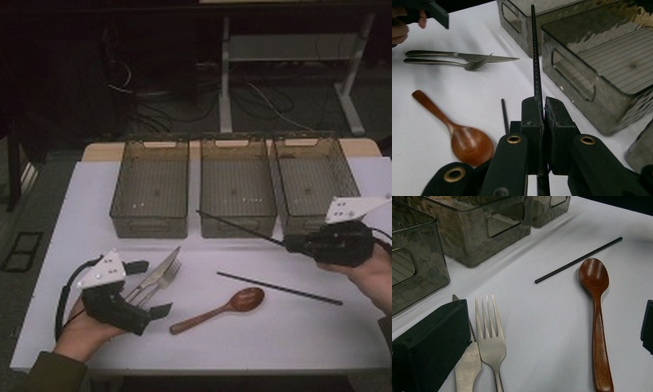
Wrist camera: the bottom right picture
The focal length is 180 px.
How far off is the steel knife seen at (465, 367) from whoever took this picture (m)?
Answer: 0.15 meters.
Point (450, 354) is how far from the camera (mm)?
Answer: I'd estimate 71 millimeters.
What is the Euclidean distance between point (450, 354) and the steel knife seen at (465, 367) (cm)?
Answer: I'd say 9 centimeters.
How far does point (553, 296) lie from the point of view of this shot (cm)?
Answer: About 22 centimeters from the camera.
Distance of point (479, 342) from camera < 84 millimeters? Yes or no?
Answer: No
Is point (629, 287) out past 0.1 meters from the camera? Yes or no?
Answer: Yes
